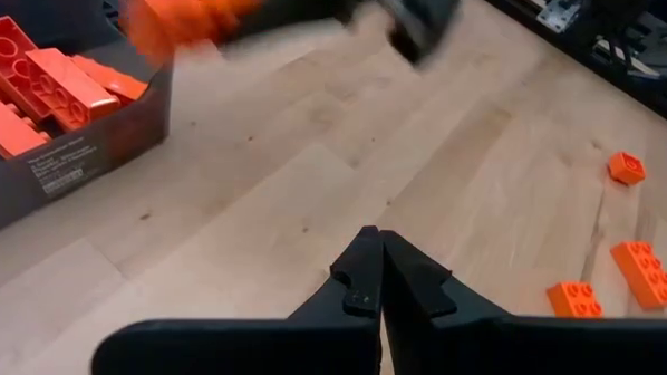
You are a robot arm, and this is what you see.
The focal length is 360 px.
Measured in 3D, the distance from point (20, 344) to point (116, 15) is 23.7 cm.
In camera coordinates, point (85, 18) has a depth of 30.6 cm.
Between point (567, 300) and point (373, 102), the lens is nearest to point (567, 300).
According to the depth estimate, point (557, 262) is 35.0 cm from the camera.
